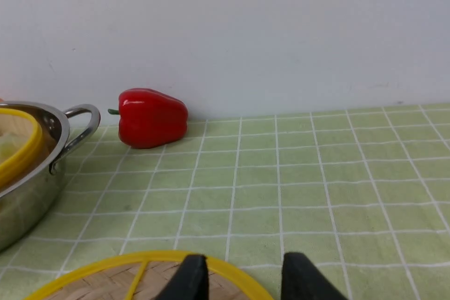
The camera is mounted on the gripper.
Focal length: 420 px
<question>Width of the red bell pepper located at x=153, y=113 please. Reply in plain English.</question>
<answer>About 85 mm across.</answer>
